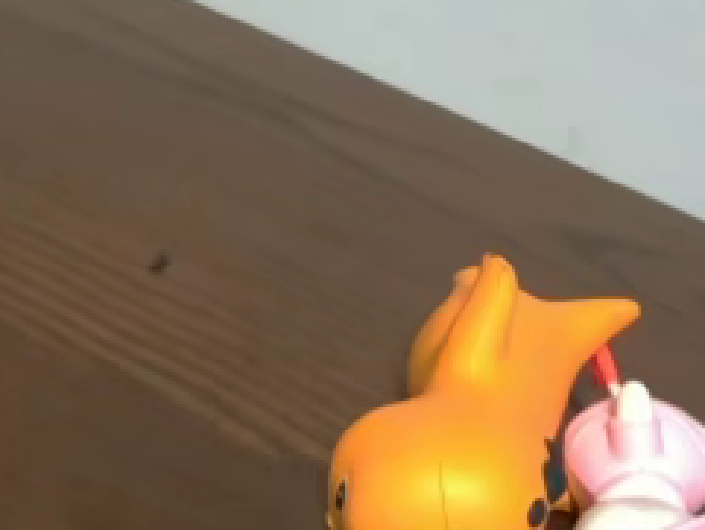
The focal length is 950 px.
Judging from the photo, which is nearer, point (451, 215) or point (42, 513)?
point (42, 513)

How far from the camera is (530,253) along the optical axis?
0.510m

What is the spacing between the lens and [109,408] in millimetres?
340

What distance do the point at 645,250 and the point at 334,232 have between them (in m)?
0.192

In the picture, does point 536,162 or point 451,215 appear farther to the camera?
point 536,162

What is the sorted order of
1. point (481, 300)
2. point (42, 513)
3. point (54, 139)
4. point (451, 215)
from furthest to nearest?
point (451, 215)
point (54, 139)
point (481, 300)
point (42, 513)

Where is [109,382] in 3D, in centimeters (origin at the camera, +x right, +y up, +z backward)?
(-8.8, -4.3, -35.1)

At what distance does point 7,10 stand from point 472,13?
279mm

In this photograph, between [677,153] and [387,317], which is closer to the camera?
[387,317]

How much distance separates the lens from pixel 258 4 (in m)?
0.653

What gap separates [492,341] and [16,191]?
23.6 cm

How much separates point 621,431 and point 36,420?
0.199 m

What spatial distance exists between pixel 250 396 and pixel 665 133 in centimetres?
35.1

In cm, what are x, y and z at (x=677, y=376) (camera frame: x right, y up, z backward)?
(15.7, -5.4, -44.7)

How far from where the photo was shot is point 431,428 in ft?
0.928

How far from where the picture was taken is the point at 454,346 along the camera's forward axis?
0.313m

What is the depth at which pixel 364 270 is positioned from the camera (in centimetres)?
45.2

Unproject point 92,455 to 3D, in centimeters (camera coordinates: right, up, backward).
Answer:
(-8.7, -6.4, -32.0)

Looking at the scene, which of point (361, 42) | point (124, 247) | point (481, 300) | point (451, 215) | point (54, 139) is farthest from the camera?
point (361, 42)

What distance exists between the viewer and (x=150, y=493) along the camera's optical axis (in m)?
0.313

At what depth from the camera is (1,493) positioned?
0.980 ft

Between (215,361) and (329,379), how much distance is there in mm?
46

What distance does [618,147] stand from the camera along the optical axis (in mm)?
602
